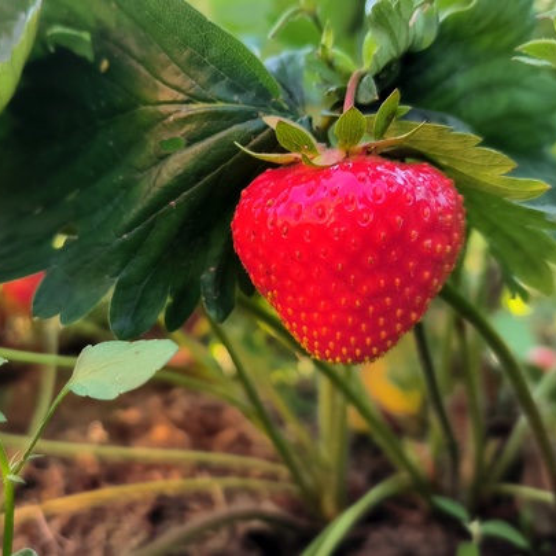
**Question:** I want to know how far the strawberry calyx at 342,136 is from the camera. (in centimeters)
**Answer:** 17.5

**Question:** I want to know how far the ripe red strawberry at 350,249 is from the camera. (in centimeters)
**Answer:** 17.0

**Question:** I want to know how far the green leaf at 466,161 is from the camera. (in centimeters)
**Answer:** 17.4

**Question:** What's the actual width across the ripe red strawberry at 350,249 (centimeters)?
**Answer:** 3.5

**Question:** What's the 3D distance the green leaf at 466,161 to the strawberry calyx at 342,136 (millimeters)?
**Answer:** 20

